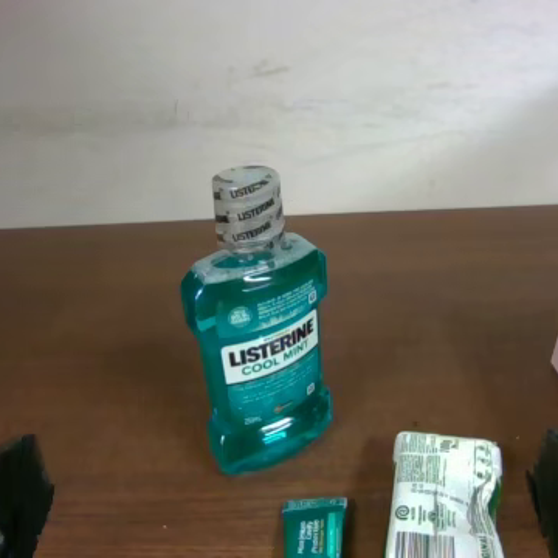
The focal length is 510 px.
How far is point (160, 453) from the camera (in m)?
0.313
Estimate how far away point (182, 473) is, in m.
0.299
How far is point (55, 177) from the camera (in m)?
0.603
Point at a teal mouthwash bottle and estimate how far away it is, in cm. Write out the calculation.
Location: (253, 289)
Opposite edges: (189, 325), (319, 312)
Size in pixels = sqrt((319 - 189)^2 + (325 - 312)^2) = 131 px
Physical size ≈ 6.7 cm
Distance = focal length * physical size / size in pixels = 510 * 6.7 / 131 = 26.1 cm
